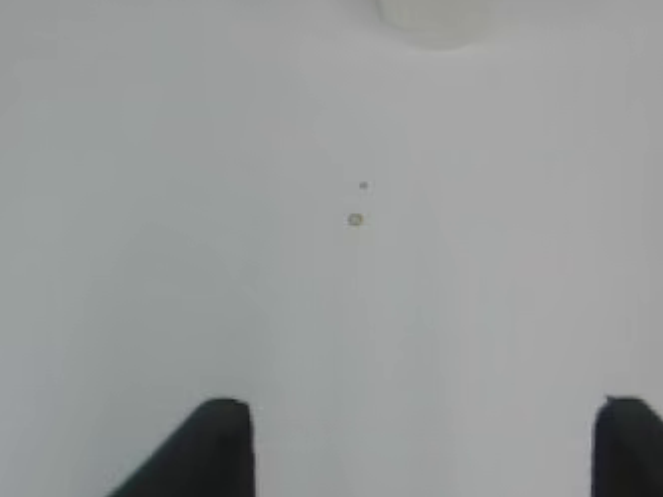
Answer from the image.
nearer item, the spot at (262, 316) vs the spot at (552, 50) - the spot at (262, 316)
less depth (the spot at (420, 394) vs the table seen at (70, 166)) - the spot at (420, 394)
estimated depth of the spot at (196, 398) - 37.2 centimetres
